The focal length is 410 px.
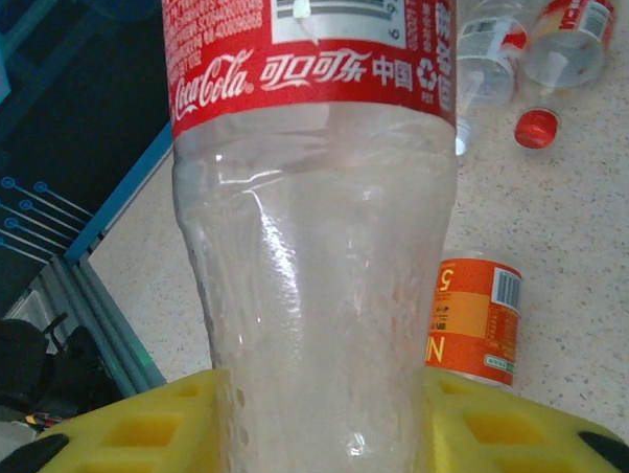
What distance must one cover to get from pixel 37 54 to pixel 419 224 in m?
0.72

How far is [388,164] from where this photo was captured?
68mm

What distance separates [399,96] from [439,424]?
0.05 metres

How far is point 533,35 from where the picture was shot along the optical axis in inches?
13.67

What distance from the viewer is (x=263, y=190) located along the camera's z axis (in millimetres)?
67

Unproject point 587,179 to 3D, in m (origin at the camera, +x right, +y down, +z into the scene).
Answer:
(0.218, -0.045, 0.323)

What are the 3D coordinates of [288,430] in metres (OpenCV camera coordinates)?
(-0.004, 0.030, 0.064)

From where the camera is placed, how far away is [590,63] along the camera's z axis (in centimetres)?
32.4

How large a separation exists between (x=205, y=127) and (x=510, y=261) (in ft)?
1.02

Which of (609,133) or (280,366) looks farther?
(609,133)

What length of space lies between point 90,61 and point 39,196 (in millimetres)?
233

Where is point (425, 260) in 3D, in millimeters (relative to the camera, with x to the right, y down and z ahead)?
(20, 4, 74)

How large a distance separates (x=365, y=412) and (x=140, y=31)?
75.8 centimetres

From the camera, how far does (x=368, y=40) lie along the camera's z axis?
0.212 feet

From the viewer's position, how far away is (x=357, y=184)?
2.64 inches

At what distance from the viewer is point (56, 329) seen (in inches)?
23.64

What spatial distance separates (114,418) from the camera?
6.8 centimetres

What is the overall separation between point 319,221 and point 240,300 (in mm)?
19

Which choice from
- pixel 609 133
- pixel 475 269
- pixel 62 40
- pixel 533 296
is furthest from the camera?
pixel 62 40

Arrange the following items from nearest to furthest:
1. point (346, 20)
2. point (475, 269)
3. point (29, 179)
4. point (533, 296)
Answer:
point (346, 20) → point (475, 269) → point (533, 296) → point (29, 179)

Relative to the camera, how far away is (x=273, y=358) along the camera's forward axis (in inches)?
2.59

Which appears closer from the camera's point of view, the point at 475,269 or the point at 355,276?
the point at 355,276

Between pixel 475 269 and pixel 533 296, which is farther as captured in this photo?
pixel 533 296
